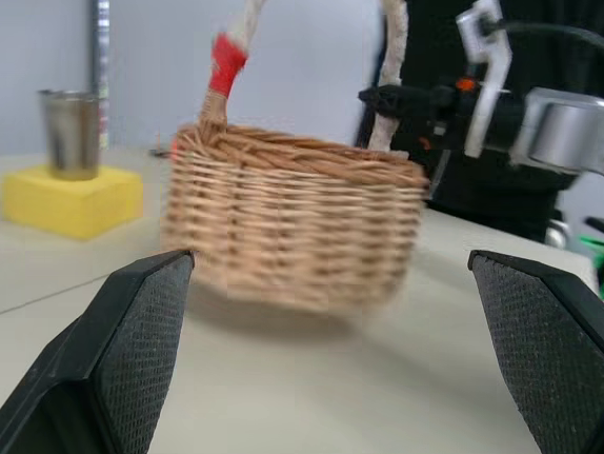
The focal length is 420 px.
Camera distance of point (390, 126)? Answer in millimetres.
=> I'd say 389 mm.
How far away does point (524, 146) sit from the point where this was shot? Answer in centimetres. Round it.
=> I'd say 34 cm.
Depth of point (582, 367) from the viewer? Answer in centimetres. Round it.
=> Looks like 6 cm.
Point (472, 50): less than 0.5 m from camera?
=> yes
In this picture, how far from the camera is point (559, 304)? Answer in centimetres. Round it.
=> Approximately 7 cm.
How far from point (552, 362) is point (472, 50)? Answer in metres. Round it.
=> Around 0.34 m, point to point.
